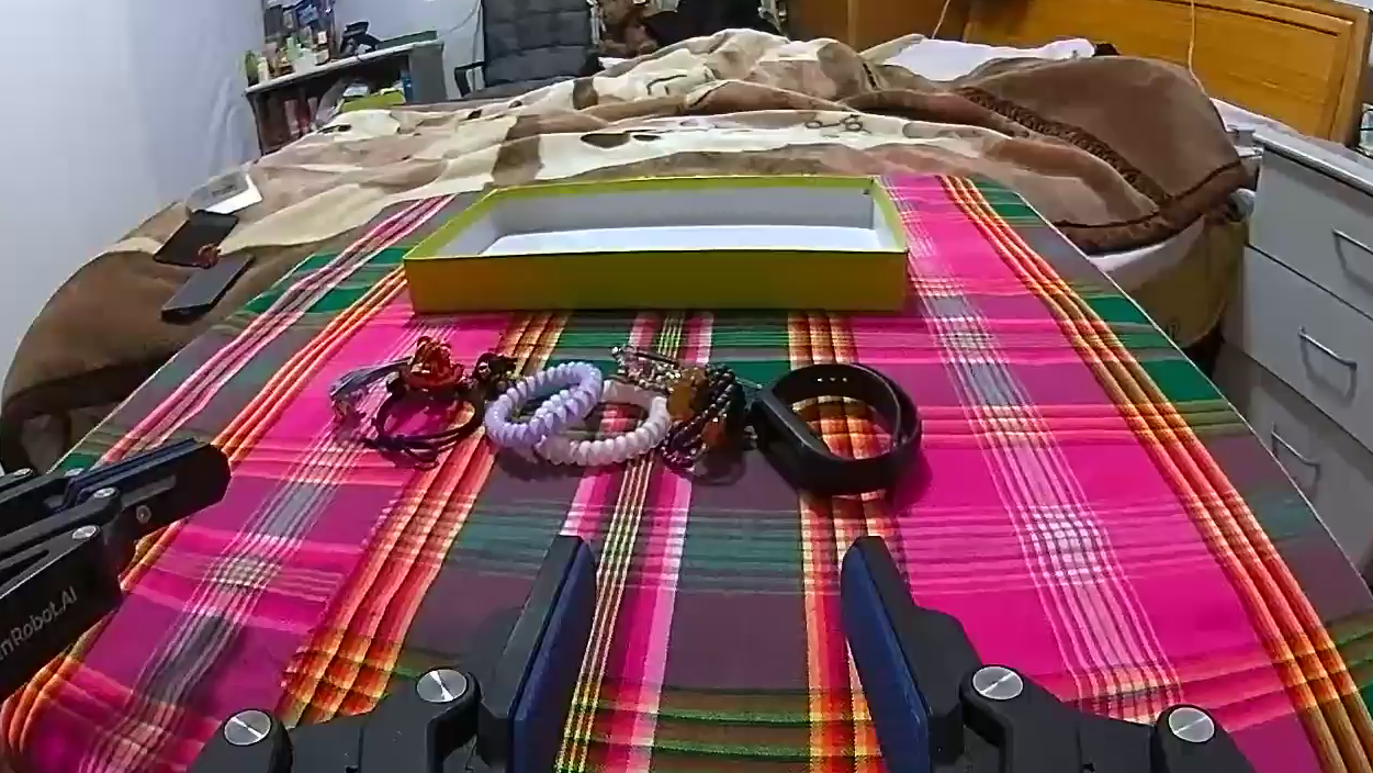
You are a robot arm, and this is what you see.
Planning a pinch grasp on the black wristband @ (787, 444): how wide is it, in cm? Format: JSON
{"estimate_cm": 6.0}
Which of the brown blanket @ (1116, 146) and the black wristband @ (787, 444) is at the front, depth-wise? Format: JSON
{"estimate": "black wristband"}
